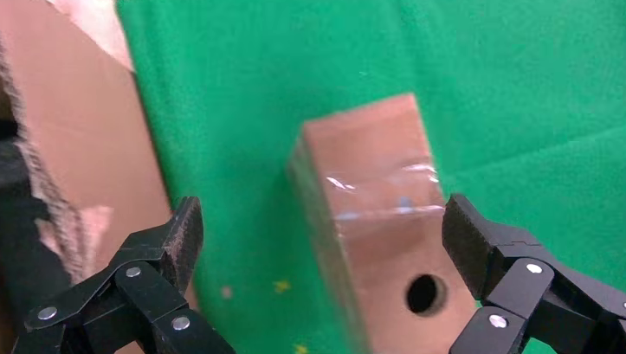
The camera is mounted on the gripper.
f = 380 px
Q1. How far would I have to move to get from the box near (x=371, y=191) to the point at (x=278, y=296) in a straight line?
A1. Estimated: 20.9 centimeters.

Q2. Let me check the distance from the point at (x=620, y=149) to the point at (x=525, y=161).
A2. Approximately 8.1 centimeters.

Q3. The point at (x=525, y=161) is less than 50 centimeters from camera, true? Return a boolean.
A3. true

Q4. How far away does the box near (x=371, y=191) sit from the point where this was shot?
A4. 15.0 centimeters, roughly.

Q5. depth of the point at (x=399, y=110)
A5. The depth is 15.4 centimeters.

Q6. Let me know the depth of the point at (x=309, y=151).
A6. 15.1 centimeters.

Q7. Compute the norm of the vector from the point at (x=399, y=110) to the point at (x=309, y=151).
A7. approx 4.0 centimeters

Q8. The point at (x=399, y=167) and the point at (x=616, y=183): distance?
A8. They're about 29.1 centimeters apart.

